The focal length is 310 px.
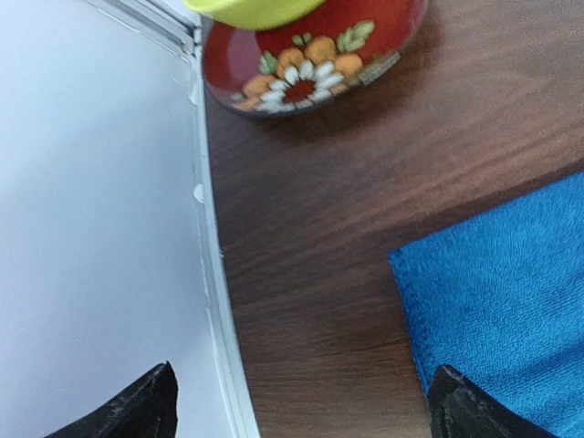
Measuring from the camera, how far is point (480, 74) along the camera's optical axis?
0.117 metres

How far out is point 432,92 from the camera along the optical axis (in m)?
0.128

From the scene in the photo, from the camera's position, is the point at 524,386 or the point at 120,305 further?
the point at 120,305

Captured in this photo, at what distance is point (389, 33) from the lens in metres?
0.129

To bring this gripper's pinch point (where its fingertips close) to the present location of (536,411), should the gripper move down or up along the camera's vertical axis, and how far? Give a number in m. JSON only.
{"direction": "down", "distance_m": 0.021}

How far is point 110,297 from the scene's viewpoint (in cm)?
17.2

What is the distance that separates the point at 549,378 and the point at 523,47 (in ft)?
0.492

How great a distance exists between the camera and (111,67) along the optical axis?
0.678 ft

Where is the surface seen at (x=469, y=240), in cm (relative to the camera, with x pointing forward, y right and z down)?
(11.2, 6.9, 0.5)

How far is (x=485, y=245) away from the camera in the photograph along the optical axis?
10.8 cm

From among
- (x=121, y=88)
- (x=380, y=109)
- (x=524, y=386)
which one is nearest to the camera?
(x=524, y=386)

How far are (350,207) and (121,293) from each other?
0.518 ft

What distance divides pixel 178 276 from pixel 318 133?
0.505 ft

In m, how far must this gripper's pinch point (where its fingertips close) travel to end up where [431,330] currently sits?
0.059

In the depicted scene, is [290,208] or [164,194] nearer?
[290,208]

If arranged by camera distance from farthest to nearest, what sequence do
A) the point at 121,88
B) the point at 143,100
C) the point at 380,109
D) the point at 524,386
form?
the point at 143,100
the point at 121,88
the point at 380,109
the point at 524,386

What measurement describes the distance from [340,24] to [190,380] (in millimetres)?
262

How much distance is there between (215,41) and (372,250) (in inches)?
6.84

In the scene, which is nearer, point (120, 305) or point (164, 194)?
point (120, 305)

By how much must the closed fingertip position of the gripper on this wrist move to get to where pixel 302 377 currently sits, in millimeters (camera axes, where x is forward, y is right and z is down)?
(50, 0, 23)

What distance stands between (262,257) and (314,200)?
4.2 centimetres

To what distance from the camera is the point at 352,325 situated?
13.5cm

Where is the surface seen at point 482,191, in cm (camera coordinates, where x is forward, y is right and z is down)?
(11.4, 7.7, -1.6)

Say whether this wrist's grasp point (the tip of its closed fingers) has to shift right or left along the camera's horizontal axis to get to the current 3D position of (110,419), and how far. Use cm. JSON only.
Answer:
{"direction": "left", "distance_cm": 4.8}

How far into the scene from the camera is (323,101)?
0.136 m

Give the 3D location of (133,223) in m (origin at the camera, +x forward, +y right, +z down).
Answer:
(0.203, -0.122, -0.004)

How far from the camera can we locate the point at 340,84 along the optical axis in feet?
0.446
